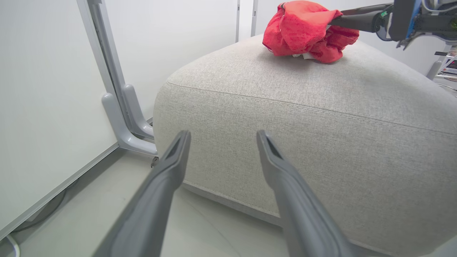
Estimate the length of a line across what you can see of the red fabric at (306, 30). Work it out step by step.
True span ≈ 15.4 cm
Edges: (268, 24), (357, 38)
Span in pixels = √((357 - 268)² + (38 - 24)²) = 90 px
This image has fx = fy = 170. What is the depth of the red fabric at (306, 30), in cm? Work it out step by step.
Distance = focal length · true span / span in pixels = 170 · 15.4 / 90 = 29.1 cm
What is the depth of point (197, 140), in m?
0.307
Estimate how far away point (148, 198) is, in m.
0.065
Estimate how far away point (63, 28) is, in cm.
36.5
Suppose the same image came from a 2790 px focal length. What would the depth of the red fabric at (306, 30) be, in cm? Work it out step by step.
Distance = focal length · true span / span in pixels = 2790 · 15.4 / 90 = 477.4 cm
